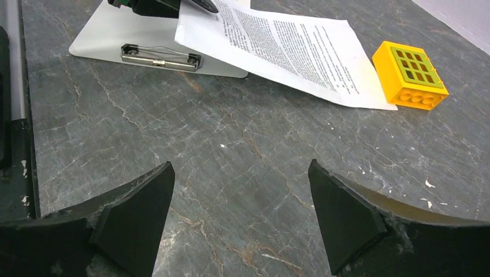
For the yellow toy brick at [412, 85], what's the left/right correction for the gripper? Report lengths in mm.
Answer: 214 millimetres right
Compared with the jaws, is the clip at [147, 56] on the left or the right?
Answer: left
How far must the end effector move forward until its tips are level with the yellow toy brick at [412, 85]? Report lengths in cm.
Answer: 16.8 centimetres
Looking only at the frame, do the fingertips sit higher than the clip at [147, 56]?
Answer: no
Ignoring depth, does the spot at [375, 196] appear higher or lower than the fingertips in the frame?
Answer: lower
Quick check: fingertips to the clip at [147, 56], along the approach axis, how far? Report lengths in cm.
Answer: 19.5 centimetres
